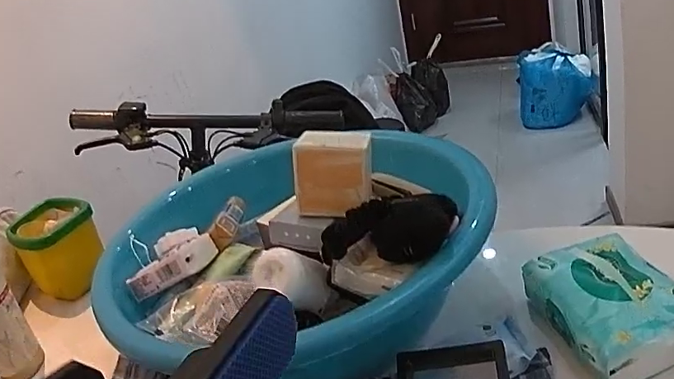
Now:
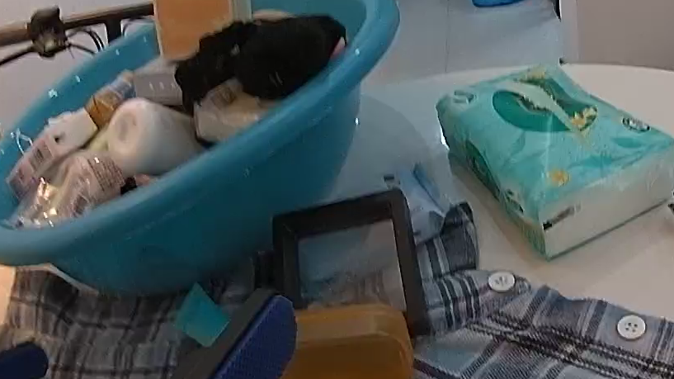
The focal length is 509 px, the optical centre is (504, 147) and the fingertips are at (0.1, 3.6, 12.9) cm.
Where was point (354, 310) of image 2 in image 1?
out of view
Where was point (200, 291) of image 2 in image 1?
out of view
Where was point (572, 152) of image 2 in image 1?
[633, 317]
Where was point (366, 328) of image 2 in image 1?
out of view
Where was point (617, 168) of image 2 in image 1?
[667, 329]
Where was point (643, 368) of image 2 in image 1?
out of view
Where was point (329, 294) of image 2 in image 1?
out of view
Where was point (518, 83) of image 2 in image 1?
[591, 254]
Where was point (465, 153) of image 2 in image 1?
[545, 308]
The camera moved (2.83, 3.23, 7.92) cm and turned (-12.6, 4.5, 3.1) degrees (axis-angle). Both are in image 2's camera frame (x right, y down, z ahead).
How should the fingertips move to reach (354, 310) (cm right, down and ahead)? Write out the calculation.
Same point in image 1: out of view, so can't triangulate
Depth ≈ 18.5 cm
Right of the camera ≈ -5.8 cm
Down from the camera ≈ 6.3 cm
Offset = (right, down, depth) - fingertips = (-5.8, 6.3, 18.5) - (0.1, 3.6, 12.9) = (-5.9, 2.7, 5.6) cm
Would the fingertips close on that exact spot? no
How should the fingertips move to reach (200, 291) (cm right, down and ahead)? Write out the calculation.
Same point in image 1: out of view, so can't triangulate
Depth ≈ 23.0 cm
Right of the camera ≈ -16.3 cm
Down from the camera ≈ 7.7 cm
Offset = (right, down, depth) - fingertips = (-16.3, 7.7, 23.0) - (0.1, 3.6, 12.9) = (-16.4, 4.1, 10.1) cm
Would the fingertips close on that exact spot? no
